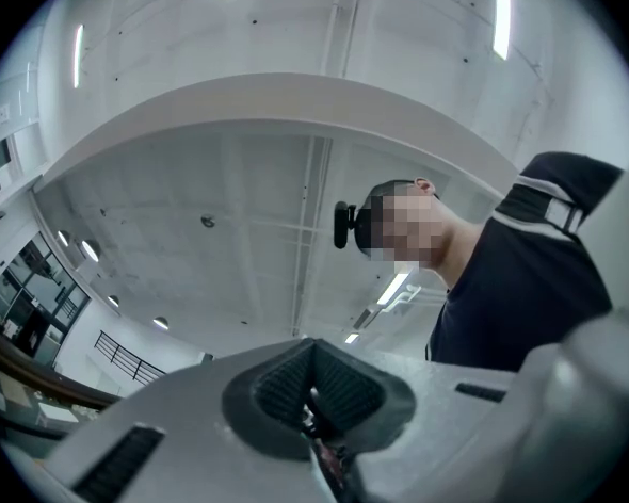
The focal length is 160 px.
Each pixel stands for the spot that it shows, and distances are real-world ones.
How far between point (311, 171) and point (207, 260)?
2995 millimetres

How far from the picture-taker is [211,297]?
426.4 centimetres

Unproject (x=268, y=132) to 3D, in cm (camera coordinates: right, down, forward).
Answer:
(-57.2, -148.5, 171.2)

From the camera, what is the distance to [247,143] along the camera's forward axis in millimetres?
1858

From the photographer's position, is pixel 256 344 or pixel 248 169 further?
pixel 256 344

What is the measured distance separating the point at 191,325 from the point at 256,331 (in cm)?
232.0

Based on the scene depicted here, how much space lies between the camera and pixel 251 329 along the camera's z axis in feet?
16.194

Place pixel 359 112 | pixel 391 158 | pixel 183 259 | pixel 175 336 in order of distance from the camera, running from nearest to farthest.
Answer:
pixel 359 112 → pixel 391 158 → pixel 183 259 → pixel 175 336

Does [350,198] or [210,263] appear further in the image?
[210,263]

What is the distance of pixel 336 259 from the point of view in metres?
2.973

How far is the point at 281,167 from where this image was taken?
2.050 metres

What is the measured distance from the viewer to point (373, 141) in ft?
5.421

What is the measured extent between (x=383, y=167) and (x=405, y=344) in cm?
497.8

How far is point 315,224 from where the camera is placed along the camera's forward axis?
249.2cm

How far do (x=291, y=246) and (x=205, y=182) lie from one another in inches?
71.93

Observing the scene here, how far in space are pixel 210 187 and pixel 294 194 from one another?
4.595ft

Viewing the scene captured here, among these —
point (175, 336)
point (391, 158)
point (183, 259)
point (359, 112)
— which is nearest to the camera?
point (359, 112)

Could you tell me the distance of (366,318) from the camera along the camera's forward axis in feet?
9.801

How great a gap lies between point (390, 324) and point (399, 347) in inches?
51.85

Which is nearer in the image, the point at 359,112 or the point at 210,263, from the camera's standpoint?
the point at 359,112

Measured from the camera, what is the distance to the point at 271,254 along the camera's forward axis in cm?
304.5

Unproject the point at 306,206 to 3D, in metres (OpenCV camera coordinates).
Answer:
(-0.118, -0.671, 2.326)

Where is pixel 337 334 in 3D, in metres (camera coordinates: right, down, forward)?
(0.755, 2.715, 4.866)
